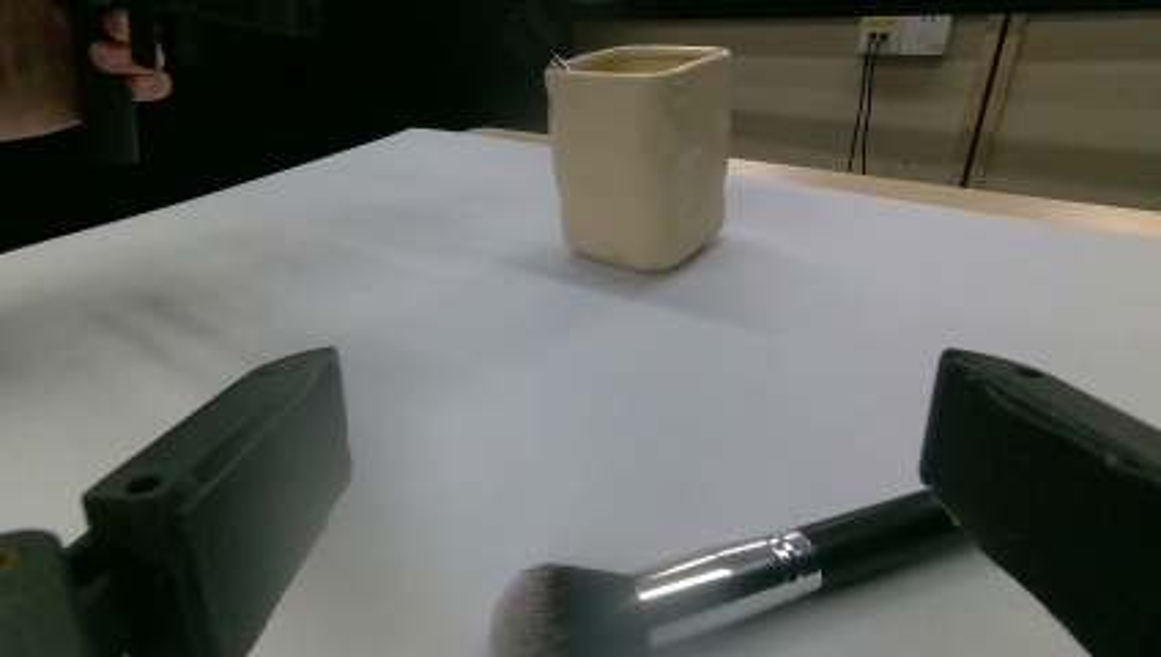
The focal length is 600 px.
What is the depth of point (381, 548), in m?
0.20
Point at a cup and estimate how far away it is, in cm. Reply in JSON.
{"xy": [639, 97], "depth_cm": 28.1}
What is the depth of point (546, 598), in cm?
14.6
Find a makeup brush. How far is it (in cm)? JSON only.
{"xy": [573, 611], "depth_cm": 14.3}
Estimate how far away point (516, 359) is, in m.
0.28
